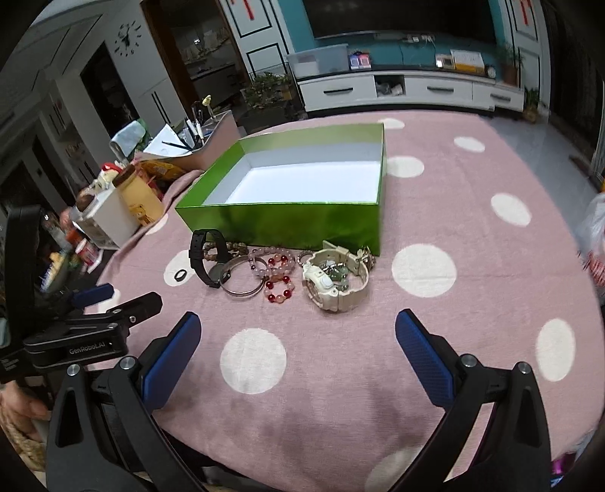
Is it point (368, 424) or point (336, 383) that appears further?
point (336, 383)

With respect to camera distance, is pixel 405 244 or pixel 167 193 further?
pixel 167 193

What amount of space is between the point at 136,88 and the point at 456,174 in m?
3.345

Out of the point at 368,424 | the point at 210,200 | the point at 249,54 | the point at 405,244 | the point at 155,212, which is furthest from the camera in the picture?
the point at 249,54

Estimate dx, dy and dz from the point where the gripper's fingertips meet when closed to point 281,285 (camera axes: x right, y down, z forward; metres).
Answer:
(-0.021, 0.008, 0.129)

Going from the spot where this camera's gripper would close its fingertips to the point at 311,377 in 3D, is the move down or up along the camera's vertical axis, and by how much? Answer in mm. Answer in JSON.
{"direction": "down", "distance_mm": 80}

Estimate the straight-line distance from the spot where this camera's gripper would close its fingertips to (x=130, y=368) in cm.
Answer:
9.4

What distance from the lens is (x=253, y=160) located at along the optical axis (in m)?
0.446

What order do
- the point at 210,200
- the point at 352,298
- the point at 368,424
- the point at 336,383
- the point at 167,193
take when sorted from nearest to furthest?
1. the point at 368,424
2. the point at 336,383
3. the point at 352,298
4. the point at 210,200
5. the point at 167,193

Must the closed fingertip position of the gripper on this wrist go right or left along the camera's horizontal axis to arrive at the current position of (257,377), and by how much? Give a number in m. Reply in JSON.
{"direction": "left", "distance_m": 0.040}

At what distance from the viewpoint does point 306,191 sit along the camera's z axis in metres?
0.358

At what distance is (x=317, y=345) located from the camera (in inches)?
7.96

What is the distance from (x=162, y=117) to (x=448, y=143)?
10.073 feet

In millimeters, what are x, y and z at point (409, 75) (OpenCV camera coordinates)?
(837, -1290, 1270)

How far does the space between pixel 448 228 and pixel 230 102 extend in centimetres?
390.7

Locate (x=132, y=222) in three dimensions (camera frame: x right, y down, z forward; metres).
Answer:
(-0.402, -0.057, 0.457)

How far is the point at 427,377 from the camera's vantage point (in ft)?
0.234

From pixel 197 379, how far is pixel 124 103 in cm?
480.5

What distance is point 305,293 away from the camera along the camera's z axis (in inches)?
9.58

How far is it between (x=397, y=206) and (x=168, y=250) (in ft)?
1.236

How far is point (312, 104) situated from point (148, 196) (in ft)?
5.531

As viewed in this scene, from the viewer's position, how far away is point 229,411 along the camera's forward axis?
0.568 feet

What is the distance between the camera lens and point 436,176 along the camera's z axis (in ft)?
1.016

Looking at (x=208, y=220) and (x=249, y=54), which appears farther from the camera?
(x=249, y=54)

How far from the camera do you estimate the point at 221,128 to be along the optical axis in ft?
1.765

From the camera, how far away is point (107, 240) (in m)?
0.428

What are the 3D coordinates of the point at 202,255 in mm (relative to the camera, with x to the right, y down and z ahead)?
(-110, 11, 250)
